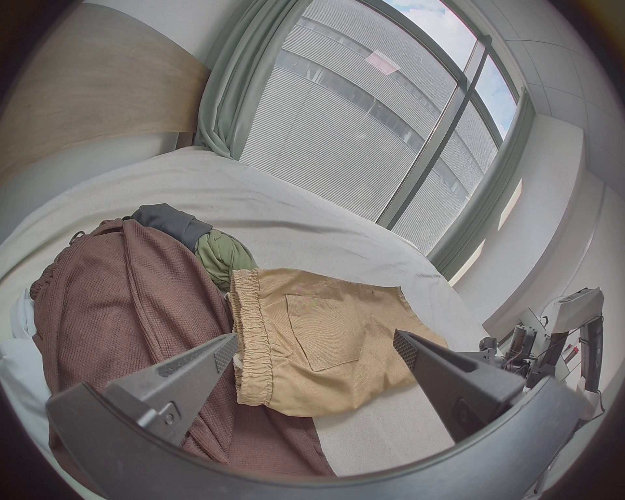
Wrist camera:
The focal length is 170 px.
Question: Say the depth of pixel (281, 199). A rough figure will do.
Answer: 70 cm

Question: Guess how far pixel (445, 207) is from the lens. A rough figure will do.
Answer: 137 cm

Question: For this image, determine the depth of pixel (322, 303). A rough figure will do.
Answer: 29 cm

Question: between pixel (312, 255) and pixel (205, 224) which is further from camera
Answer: pixel (312, 255)

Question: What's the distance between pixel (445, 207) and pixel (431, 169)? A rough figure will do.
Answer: 48 cm

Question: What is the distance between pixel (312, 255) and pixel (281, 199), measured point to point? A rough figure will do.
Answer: 37 cm

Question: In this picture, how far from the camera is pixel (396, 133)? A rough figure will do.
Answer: 107 cm

